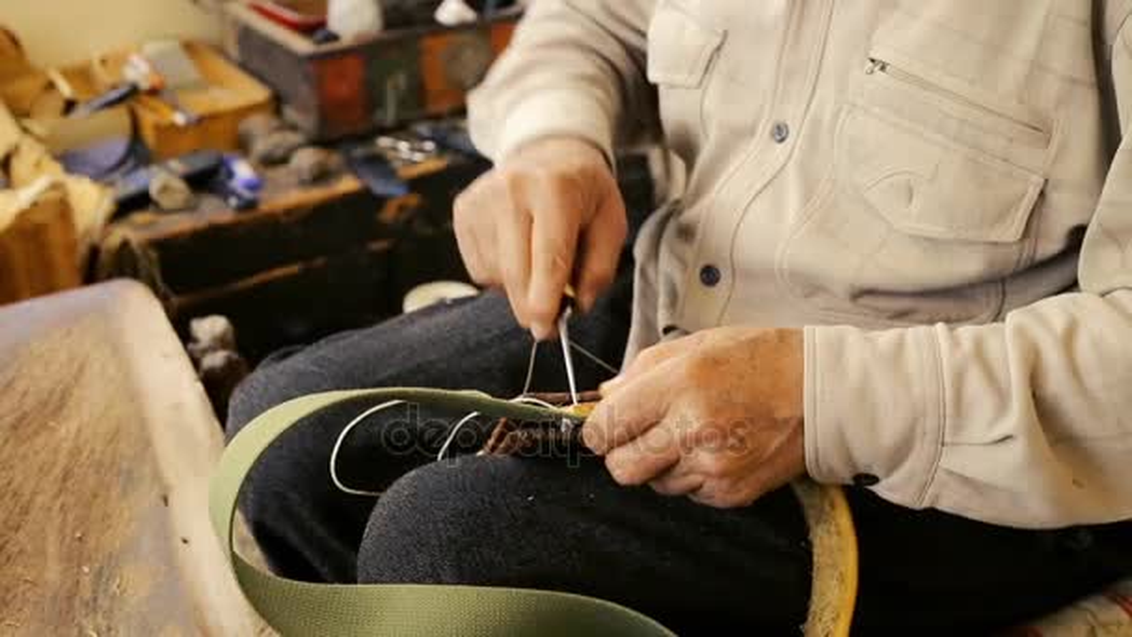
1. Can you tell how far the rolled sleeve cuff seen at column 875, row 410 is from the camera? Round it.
The estimated depth of the rolled sleeve cuff seen at column 875, row 410 from the camera is 31 inches.
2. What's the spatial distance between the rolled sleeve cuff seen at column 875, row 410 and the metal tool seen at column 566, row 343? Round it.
Straight-line distance, the rolled sleeve cuff seen at column 875, row 410 to the metal tool seen at column 566, row 343: 8 inches.
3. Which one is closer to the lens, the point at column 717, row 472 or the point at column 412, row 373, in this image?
Weighing the point at column 717, row 472 against the point at column 412, row 373 for camera distance, the nearer is the point at column 717, row 472.
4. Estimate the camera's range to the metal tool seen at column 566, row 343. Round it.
Looking through the camera, the metal tool seen at column 566, row 343 is about 37 inches away.
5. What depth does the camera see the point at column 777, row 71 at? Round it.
The distance from the camera to the point at column 777, row 71 is 35 inches.
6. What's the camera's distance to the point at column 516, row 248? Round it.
The estimated depth of the point at column 516, row 248 from the camera is 35 inches.
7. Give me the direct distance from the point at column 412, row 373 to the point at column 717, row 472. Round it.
The straight-line distance between the point at column 412, row 373 and the point at column 717, row 472 is 10 inches.
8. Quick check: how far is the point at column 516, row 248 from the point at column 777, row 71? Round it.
The Euclidean distance from the point at column 516, row 248 to the point at column 777, row 71 measures 7 inches.
